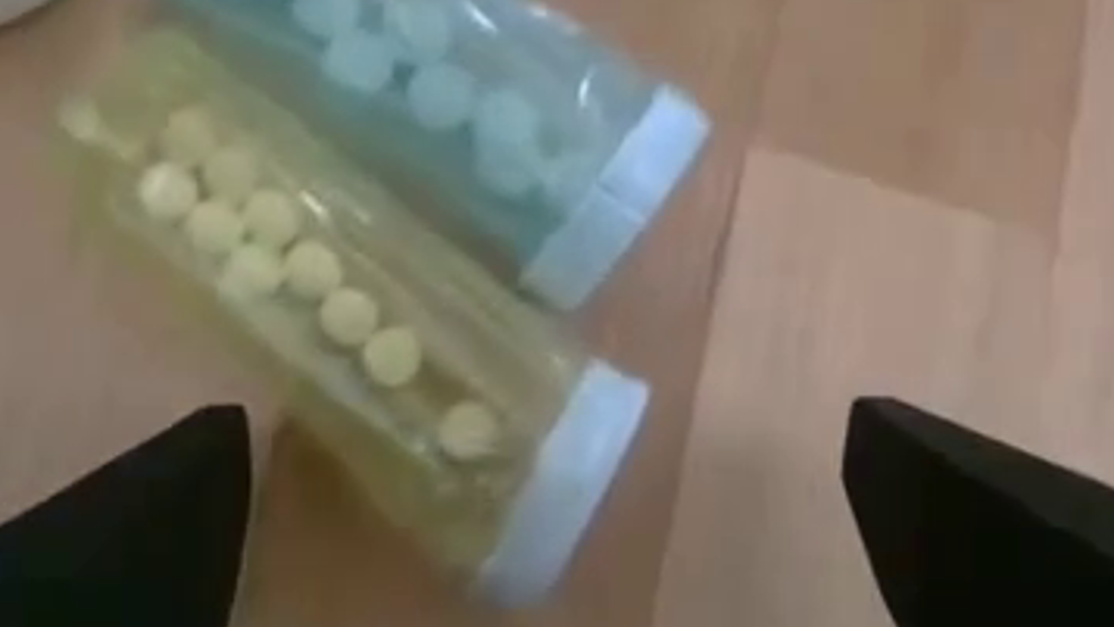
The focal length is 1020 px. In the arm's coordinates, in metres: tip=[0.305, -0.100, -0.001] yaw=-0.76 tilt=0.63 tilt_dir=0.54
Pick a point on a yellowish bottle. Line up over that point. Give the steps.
Yellowish bottle: at (363, 307)
Going straight down, the gripper lands at: (567, 464)
Error right in the picture ≈ -0.023 m
Error up in the picture ≈ 0.014 m
Picture right, in the arm's axes = (cos(yaw), sin(yaw)) = (cos(-0.76), sin(-0.76)) = (0.725, -0.689)
Picture up, in the arm's axes = (-sin(yaw), cos(yaw)) = (0.689, 0.725)
Move = error right · picture right + error up · picture up = -0.023 · (0.725, -0.689) + 0.014 · (0.689, 0.725) = (-0.007, 0.026) m
New position = tip + move = (0.305, -0.100) + (-0.007, 0.026) = (0.298, -0.074) m
Distance to move = √((-0.007)² + 0.026²) = 0.027 m
Lined up to begin with (within 0.02 m)? 0.027 ≥ 0.02, so no
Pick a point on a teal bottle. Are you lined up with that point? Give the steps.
Teal bottle: at (407, 42)
Going straight down, the gripper lands at: (567, 464)
Error right in the picture ≈ -0.019 m
Error up in the picture ≈ 0.044 m
Picture right, in the arm's axes = (cos(yaw), sin(yaw)) = (cos(-0.76), sin(-0.76)) = (0.725, -0.689)
Picture up, in the arm's axes = (-sin(yaw), cos(yaw)) = (0.689, 0.725)
Move = error right · picture right + error up · picture up = -0.019 · (0.725, -0.689) + 0.044 · (0.689, 0.725) = (0.017, 0.045) m
New position = tip + move = (0.305, -0.100) + (0.017, 0.045) = (0.322, -0.055) m
Distance to move = √(0.017² + 0.045²) = 0.048 m
Lined up (within 0.02 m)? 0.048 ≥ 0.02, so no
